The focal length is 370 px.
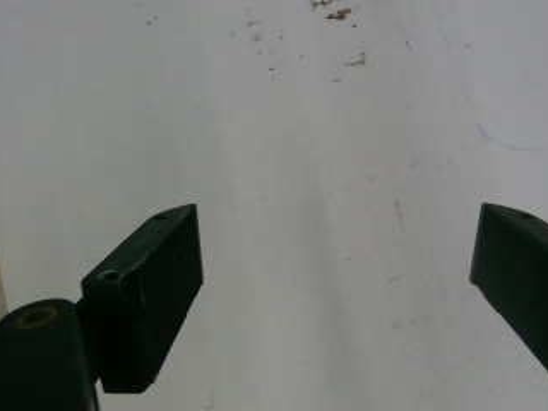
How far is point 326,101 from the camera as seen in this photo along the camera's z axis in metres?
0.227

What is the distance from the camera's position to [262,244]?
0.221 metres

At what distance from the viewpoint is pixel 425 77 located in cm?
22.5

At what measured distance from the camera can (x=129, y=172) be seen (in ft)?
0.755

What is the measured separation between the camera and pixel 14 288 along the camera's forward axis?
22.8cm

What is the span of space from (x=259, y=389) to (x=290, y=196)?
113mm

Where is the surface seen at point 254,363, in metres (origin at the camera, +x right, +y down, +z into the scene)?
(-0.011, 0.091, 0.215)

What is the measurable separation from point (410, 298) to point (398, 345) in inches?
1.08

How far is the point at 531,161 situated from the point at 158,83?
235mm

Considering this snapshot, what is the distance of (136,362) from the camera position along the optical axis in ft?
0.241

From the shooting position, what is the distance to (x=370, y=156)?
0.222 meters

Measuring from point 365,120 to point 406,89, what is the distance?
33 mm

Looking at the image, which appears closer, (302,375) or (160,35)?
(302,375)

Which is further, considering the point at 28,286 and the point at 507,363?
the point at 28,286

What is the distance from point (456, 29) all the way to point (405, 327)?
7.39 inches

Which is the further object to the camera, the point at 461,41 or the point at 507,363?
the point at 461,41

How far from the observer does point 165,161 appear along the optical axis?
0.752 feet

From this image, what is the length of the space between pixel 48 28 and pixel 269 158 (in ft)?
0.530

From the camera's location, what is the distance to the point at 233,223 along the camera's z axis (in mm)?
223

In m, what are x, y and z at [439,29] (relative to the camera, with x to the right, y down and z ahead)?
(0.105, -0.111, 0.227)

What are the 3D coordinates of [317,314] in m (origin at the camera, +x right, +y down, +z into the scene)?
(0.026, 0.063, 0.215)
